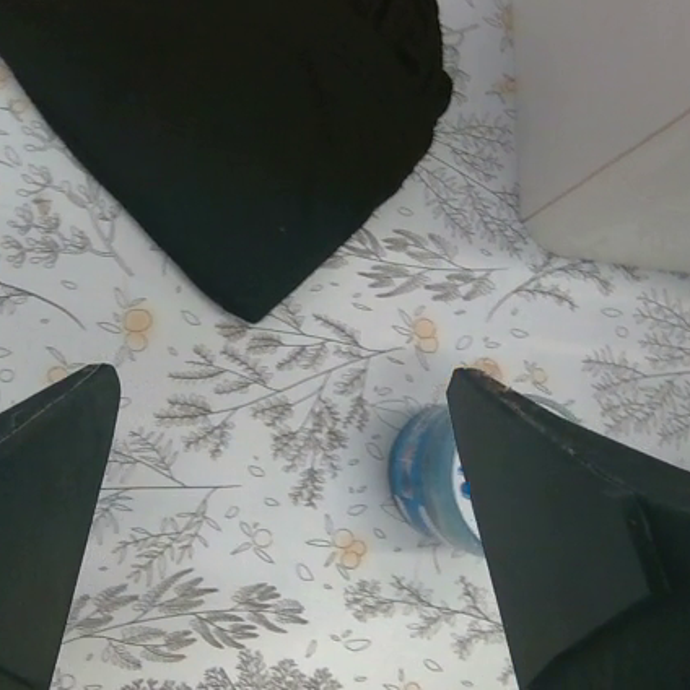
Prompt: Give the along-axis distance from the fingertip plane to the black cloth located at (253, 88). Give it in cm. Roughly is fine. Write numbers in words.
Response: nineteen centimetres

Prompt: Is the black cloth located at (253, 88) located on the left relative to the gripper in this image?
Response: yes

